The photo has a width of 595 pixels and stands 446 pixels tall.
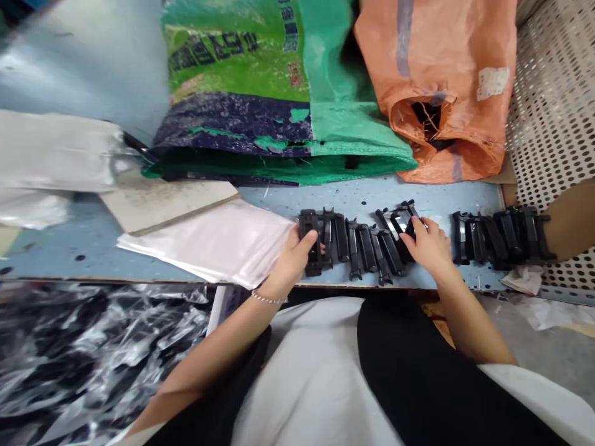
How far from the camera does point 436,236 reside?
325 mm

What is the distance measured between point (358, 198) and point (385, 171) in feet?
0.391

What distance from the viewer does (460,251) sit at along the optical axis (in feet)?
1.193

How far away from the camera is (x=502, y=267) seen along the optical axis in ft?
1.106

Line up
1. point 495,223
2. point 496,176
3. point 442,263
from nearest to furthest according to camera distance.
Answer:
1. point 442,263
2. point 495,223
3. point 496,176

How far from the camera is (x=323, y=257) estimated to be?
39.5 cm

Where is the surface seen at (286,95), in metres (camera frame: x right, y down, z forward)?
(-0.020, -0.349, 0.433)

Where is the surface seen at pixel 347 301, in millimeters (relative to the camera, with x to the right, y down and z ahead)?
(109, 234, 429)

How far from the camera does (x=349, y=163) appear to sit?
46.9 centimetres

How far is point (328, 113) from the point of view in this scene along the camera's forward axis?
349mm

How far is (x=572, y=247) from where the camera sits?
24.7cm

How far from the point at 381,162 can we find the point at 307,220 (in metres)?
0.295

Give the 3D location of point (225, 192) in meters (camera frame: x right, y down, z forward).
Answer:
(-0.133, -0.081, 0.451)

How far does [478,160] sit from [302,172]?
49.9 cm

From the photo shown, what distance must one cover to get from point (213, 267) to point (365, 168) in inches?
16.57

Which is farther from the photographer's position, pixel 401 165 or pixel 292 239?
pixel 401 165

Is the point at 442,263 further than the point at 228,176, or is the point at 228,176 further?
the point at 228,176

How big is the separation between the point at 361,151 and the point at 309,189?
16.1 centimetres

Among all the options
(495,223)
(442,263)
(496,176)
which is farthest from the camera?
(496,176)

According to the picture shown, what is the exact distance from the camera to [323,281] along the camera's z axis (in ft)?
1.306

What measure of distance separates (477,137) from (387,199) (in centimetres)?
33.2

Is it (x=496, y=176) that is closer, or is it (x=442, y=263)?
(x=442, y=263)

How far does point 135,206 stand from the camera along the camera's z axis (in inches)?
18.00
